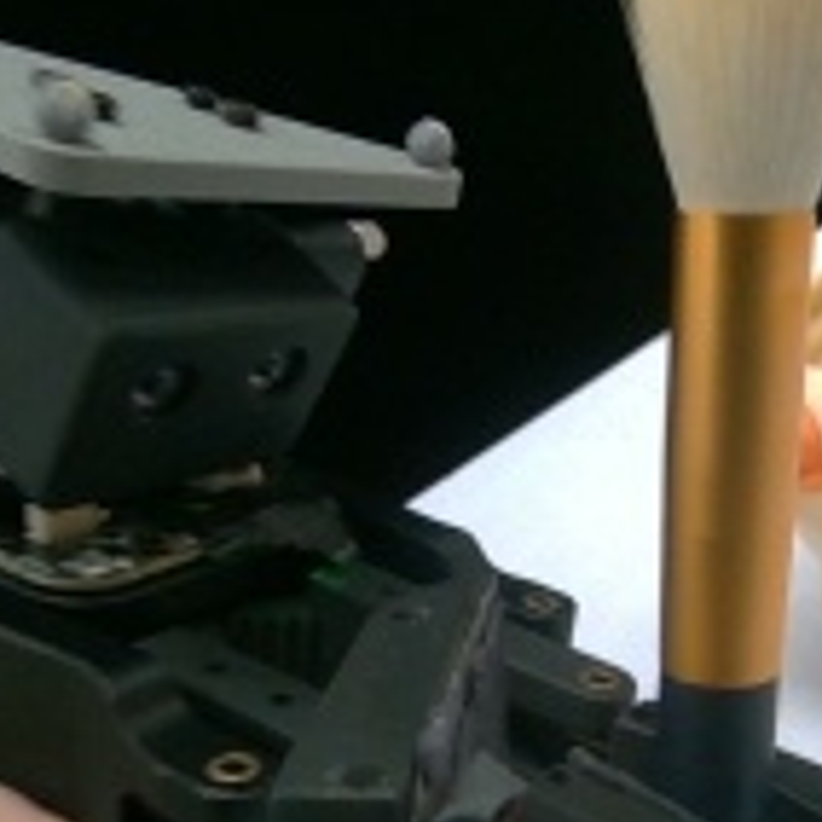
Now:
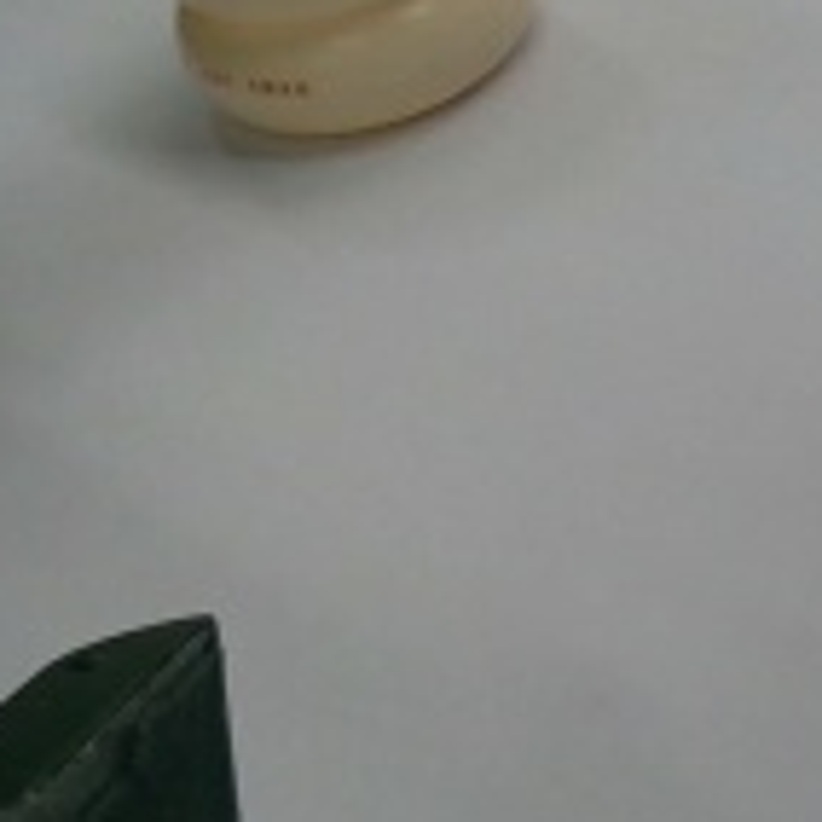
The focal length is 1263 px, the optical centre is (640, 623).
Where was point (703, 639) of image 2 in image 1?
out of view
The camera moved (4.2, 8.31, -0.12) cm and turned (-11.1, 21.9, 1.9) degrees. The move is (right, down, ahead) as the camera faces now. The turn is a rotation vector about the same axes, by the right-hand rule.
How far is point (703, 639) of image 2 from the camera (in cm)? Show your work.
Match in image 1: out of view, so can't triangulate
Depth ≈ 22.2 cm
